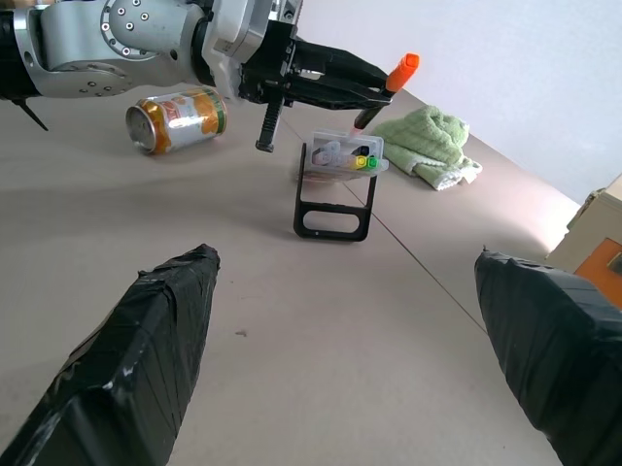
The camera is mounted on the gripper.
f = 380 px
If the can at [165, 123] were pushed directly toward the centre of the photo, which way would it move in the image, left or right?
right

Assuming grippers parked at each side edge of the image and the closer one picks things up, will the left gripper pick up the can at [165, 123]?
yes

